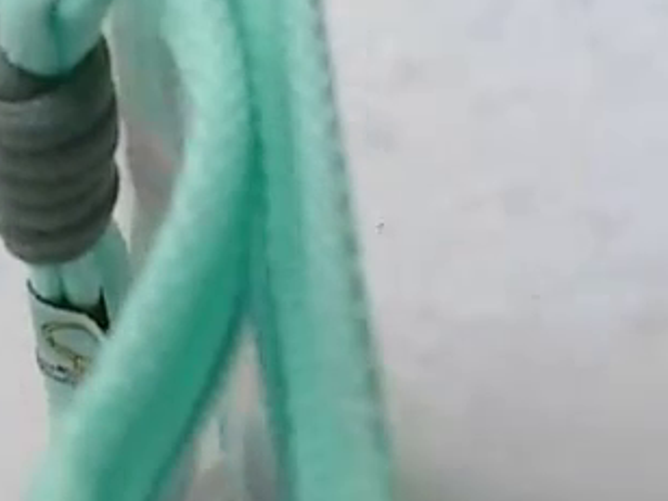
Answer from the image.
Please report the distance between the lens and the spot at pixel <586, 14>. 30.2 centimetres, roughly.
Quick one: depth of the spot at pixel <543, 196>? The depth is 29.5 centimetres.
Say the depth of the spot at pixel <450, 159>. The depth is 31.0 centimetres.
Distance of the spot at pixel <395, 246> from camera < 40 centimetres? yes
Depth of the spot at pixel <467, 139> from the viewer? Depth: 30.9 centimetres.
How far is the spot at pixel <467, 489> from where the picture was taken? Roughly 28.8 centimetres from the viewpoint.
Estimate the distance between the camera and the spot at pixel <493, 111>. Close to 30.7 centimetres.
